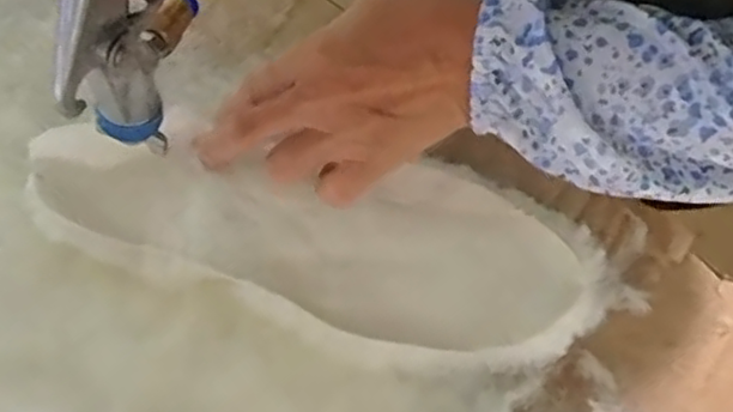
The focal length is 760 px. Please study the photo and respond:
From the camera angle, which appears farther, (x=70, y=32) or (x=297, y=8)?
(x=297, y=8)

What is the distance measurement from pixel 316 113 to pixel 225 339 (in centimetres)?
12.6

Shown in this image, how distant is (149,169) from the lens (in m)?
0.382

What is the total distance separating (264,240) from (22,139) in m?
0.143

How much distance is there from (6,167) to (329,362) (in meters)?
0.198

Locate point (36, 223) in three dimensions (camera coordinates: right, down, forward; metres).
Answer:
(-0.166, 0.009, 0.378)

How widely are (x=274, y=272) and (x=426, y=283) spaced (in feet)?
0.249

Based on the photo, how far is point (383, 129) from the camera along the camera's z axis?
33.4 centimetres

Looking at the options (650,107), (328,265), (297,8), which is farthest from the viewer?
(297,8)

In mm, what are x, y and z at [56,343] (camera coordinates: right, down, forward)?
(-158, 70, 384)

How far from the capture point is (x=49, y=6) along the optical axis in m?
0.420

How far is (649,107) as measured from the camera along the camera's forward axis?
0.297 m

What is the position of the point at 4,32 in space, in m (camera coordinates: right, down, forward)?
(-0.201, -0.096, 0.414)

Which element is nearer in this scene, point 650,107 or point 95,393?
point 650,107

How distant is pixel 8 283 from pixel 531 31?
0.285 m

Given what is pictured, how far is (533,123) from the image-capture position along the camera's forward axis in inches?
12.40

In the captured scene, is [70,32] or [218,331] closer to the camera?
[70,32]

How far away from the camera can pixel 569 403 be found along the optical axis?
1.373 ft

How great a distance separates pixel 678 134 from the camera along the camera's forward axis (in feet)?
0.976

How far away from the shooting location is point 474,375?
1.271 feet

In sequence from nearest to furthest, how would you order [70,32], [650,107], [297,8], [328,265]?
[70,32] → [650,107] → [328,265] → [297,8]

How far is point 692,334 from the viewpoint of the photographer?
1.388 feet

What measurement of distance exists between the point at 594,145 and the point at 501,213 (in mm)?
89
